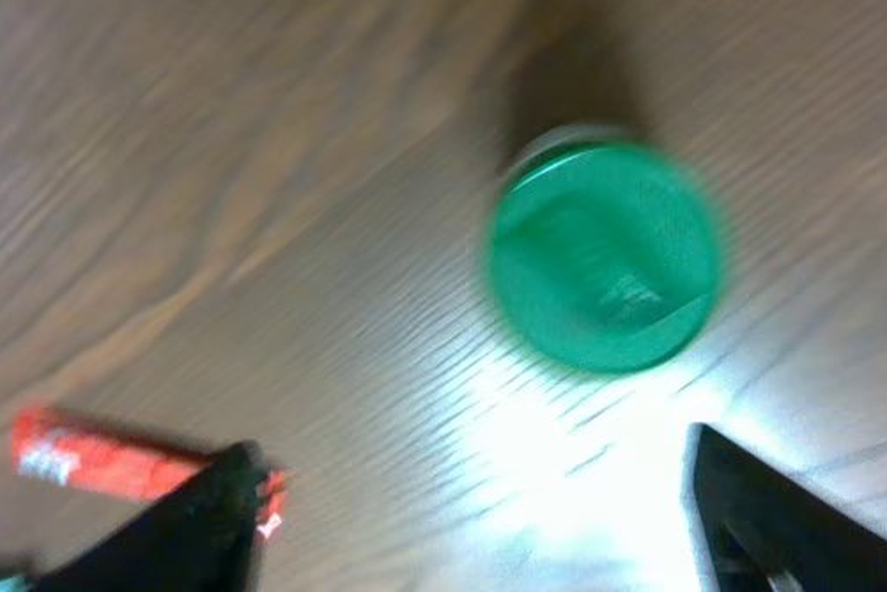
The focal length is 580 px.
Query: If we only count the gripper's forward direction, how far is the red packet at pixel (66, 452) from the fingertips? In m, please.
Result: 0.171
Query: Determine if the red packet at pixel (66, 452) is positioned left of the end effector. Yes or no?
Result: Yes
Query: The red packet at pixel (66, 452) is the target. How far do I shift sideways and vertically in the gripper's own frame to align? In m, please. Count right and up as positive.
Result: [-0.219, -0.151]
